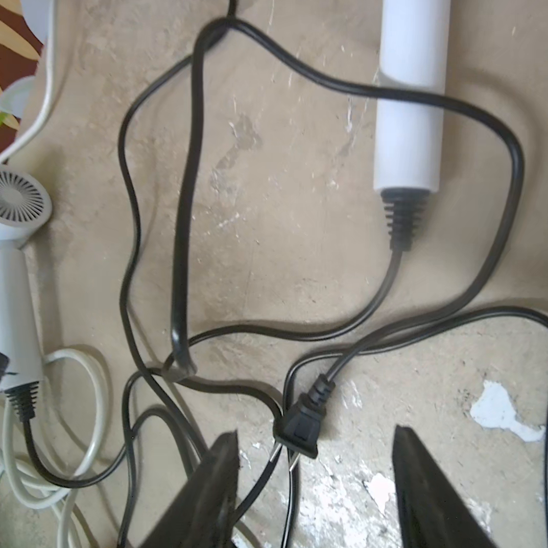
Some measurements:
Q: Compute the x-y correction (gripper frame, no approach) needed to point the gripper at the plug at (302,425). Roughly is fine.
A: Left by 7 millimetres; down by 80 millimetres.
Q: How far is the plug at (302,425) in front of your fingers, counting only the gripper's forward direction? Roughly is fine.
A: 72 millimetres.
